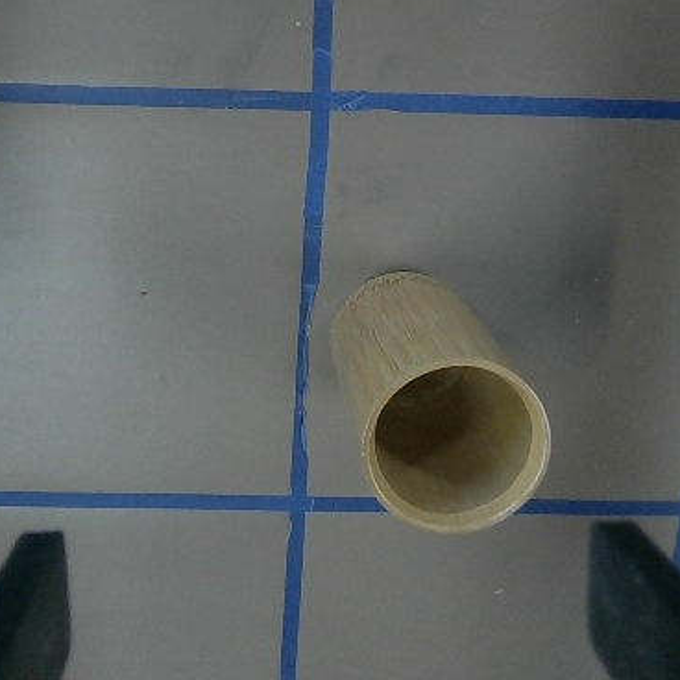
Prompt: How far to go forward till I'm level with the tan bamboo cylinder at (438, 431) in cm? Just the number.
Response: 28.8

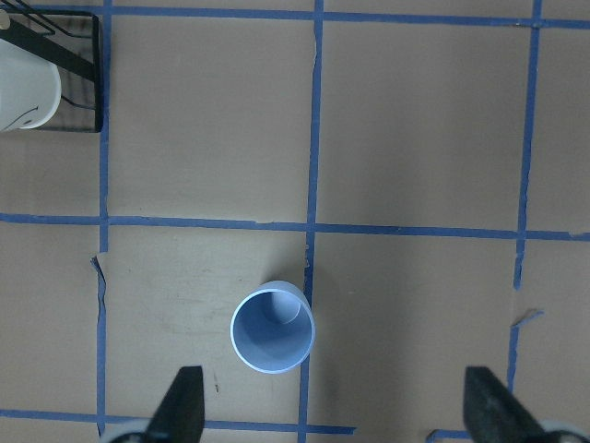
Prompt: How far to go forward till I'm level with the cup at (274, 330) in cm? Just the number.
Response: 31.4

